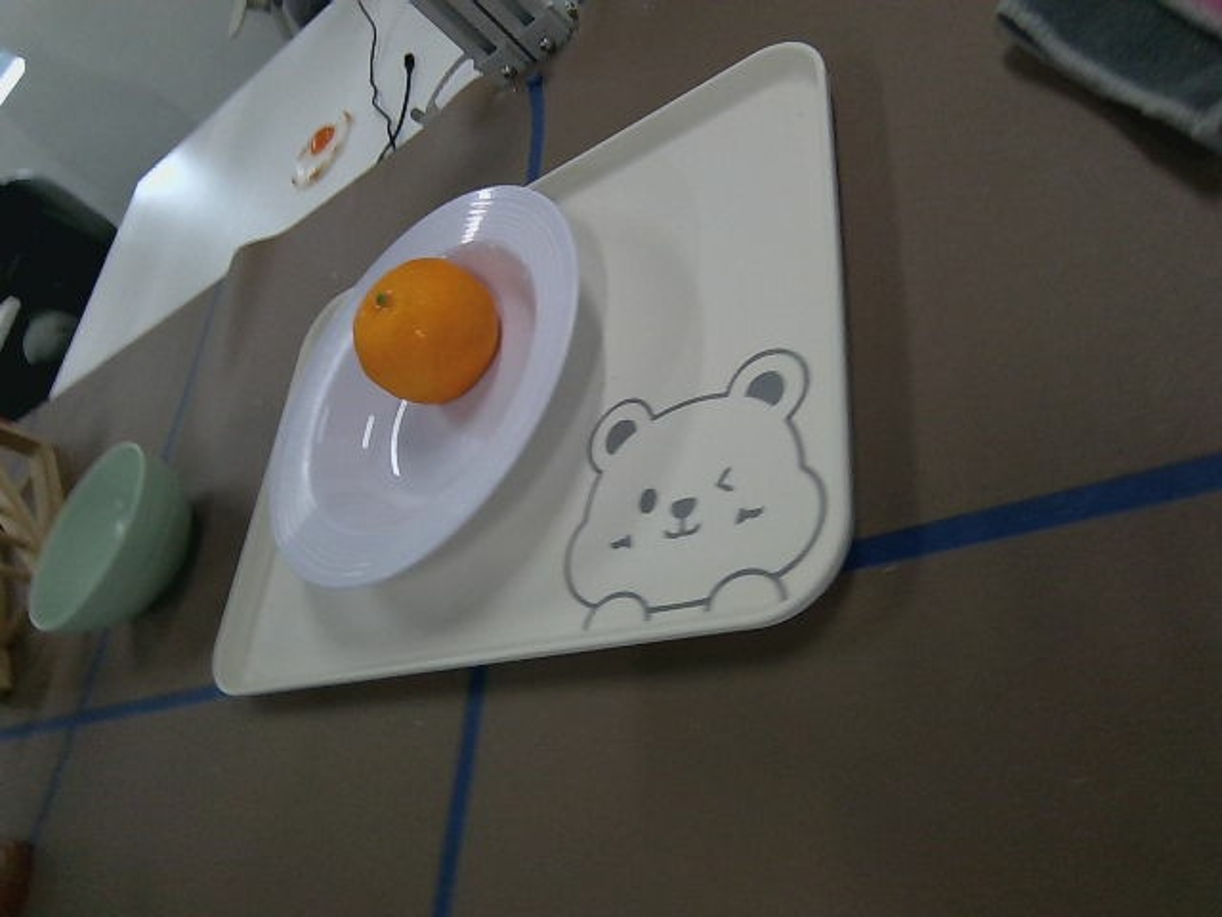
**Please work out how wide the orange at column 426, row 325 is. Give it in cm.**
~6.6 centimeters

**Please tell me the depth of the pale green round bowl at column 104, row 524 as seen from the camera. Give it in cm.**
~62.3 centimeters

